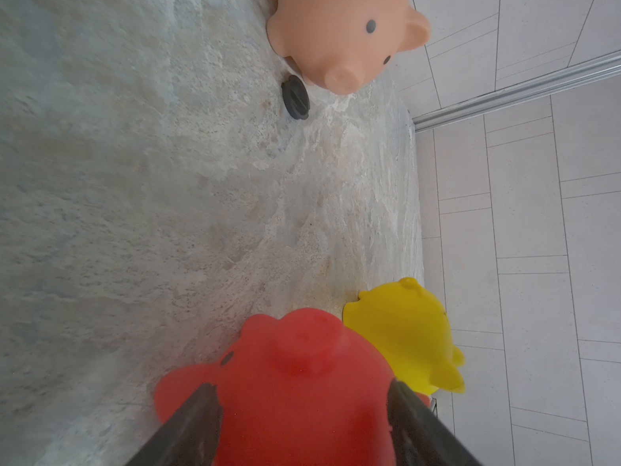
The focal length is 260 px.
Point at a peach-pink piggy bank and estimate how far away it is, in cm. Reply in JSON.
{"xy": [341, 33], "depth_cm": 18.4}
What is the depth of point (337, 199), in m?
0.296
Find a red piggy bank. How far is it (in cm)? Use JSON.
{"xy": [301, 379], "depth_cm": 10.2}
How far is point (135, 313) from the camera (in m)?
0.118
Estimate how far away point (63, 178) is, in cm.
10.0
